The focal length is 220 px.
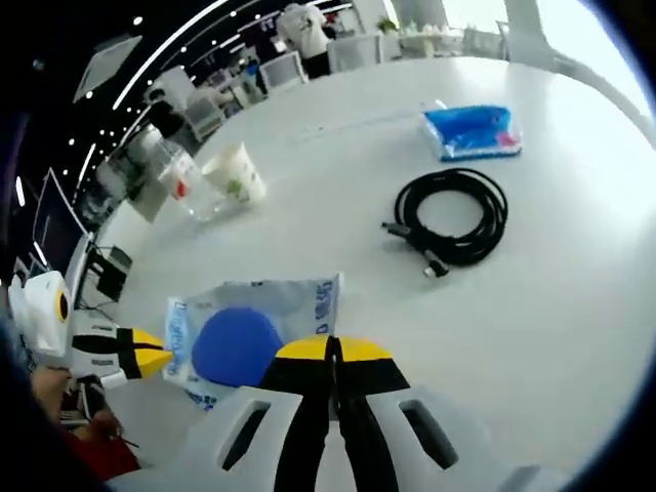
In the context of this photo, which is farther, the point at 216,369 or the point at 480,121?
the point at 480,121

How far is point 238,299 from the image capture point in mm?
183

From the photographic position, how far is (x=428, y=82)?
0.390 meters

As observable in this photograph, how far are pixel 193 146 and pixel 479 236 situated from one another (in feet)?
11.706

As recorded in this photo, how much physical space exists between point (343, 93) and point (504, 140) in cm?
41.9

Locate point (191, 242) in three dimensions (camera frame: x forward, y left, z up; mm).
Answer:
(296, 226, -1)

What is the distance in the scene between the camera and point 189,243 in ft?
0.973

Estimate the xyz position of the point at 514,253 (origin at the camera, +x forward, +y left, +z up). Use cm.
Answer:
(13.4, -15.1, -1.0)

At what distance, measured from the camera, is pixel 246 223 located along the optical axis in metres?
0.266

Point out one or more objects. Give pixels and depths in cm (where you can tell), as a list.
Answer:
- black cable coil (451,217)
- blue tissue pack (472,131): 21.0 cm
- pouch (241,338): 15.5 cm

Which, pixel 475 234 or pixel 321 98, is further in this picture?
pixel 321 98

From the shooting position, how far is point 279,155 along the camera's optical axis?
35.1 cm

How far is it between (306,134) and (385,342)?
14.33 inches

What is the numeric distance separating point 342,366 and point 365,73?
2.660 feet

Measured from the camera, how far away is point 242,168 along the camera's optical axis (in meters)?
0.244

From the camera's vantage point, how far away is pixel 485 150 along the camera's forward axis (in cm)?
20.0

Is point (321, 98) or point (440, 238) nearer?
point (440, 238)

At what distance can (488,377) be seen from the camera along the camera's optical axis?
95 mm
